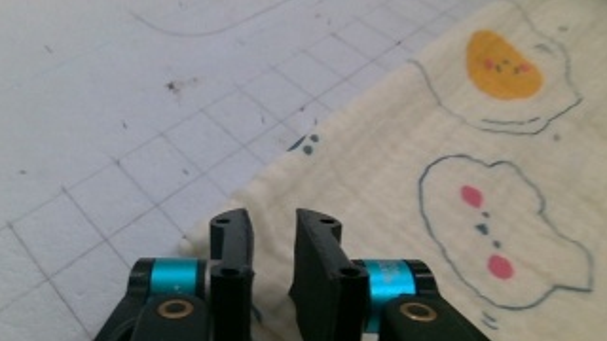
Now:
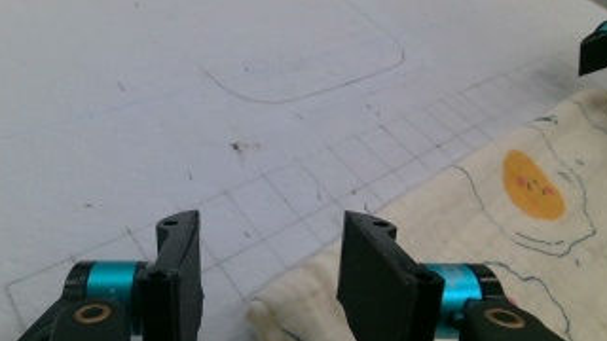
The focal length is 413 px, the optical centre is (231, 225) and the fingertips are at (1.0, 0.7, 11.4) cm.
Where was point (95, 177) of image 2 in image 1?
[27, 143]
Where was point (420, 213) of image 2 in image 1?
[363, 119]
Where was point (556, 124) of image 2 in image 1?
out of view
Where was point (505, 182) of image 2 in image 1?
[469, 69]
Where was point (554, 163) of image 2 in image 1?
[531, 36]
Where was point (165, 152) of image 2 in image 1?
[97, 106]
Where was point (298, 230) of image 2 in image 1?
[241, 157]
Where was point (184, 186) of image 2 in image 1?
[119, 136]
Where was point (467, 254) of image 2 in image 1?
[421, 153]
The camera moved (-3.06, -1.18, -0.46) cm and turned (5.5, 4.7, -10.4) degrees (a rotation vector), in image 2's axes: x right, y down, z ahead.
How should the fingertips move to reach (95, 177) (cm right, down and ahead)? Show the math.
In image 1: (27, 143)
Lens distortion: small
With the camera's turn undone = (27, 143) rotated by (-5.5, -4.7, 10.4) degrees = (3, 141)
Parallax in x = 3 - 95 = -92 px
Pixels from centre = 3 - 231 = -228 px
Depth = (focal length * move right - pixels from centre * move ahead) / parallax = (413 * (-3.06) - (-228) * (-0.46)) / (-92) = (-1263.78 - 104.88) / (-92) = -1368.66 / (-92) = 14.9 cm
Right of the camera = (x - centre x) * depth / focal length = (95 - 231) * 14.9 / 413 = -4.9 cm
Down from the camera = (y - centre y) * depth / focal length = (177 - 225) * 14.9 / 413 = -1.7 cm
From the fingertips = (right, down, depth) - fingertips = (-4.9, -1.7, 14.9) - (1.0, 0.7, 11.4) = (-5.9, -2.4, 3.5) cm
Between the fingers? no
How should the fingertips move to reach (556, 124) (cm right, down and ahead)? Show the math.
In image 1: out of view, so can't triangulate
Depth by eye ≈ 22.3 cm
Right of the camera ≈ 17.8 cm
Down from the camera ≈ -5.6 cm
From the fingertips = (right, down, depth) - fingertips = (17.8, -5.6, 22.3) - (1.0, 0.7, 11.4) = (16.8, -6.3, 10.9) cm
Between the fingers? no
